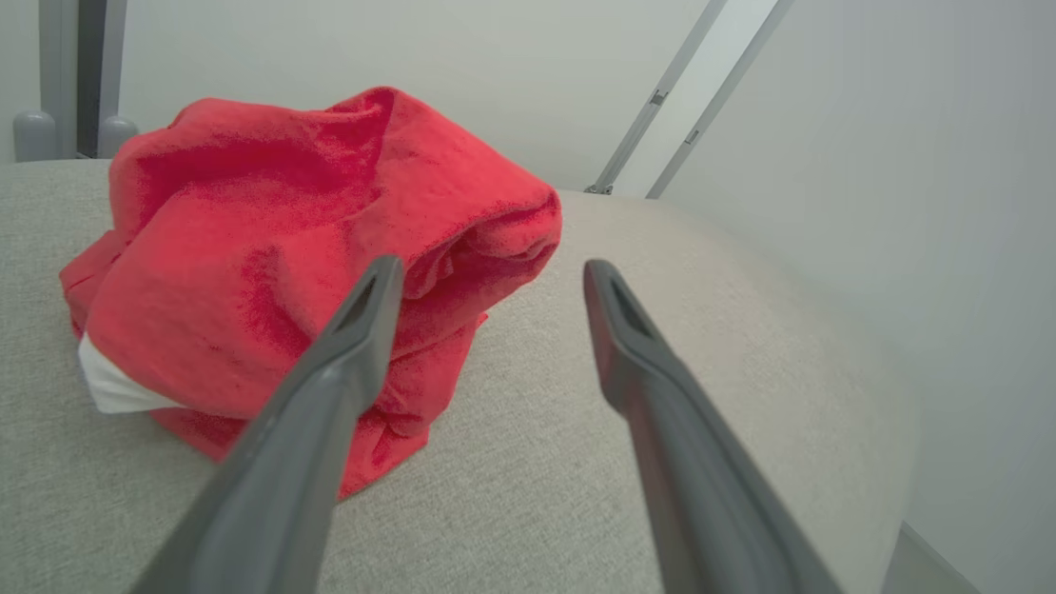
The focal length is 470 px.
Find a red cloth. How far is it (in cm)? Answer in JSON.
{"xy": [268, 195], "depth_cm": 16.7}
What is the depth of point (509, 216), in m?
0.155
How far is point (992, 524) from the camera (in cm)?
63.0
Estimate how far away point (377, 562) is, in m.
0.177
